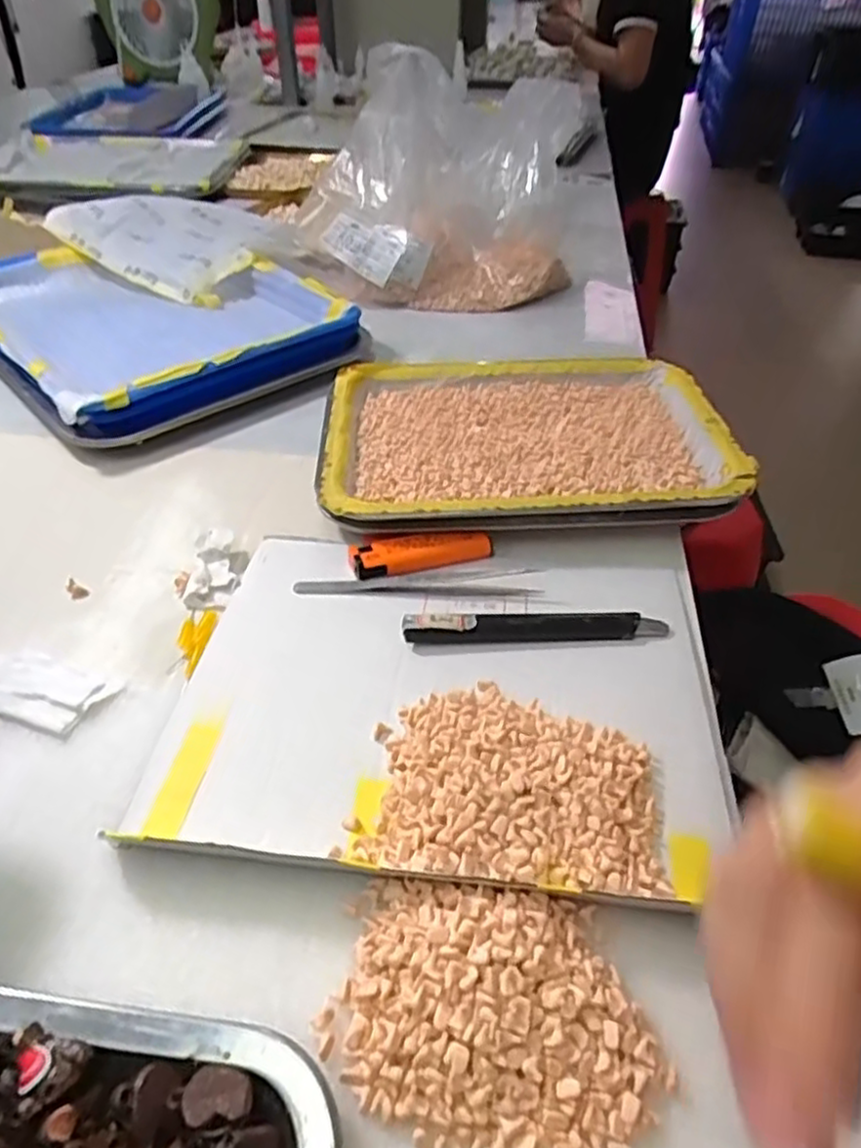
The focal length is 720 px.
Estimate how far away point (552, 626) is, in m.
0.36
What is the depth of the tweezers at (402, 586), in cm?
39.3
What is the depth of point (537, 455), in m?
0.46
